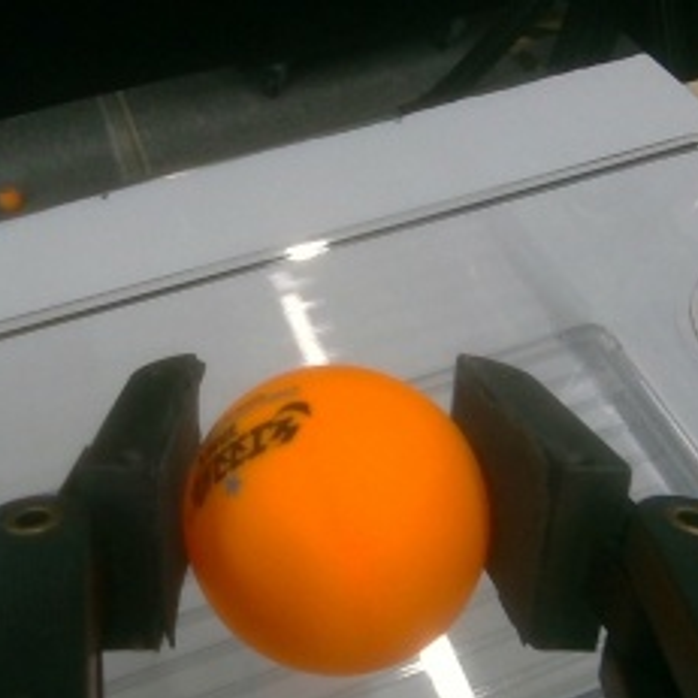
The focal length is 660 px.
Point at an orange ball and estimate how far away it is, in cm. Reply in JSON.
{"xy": [336, 515], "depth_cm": 7.1}
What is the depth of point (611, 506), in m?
0.069
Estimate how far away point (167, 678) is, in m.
0.162
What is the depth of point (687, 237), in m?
0.171
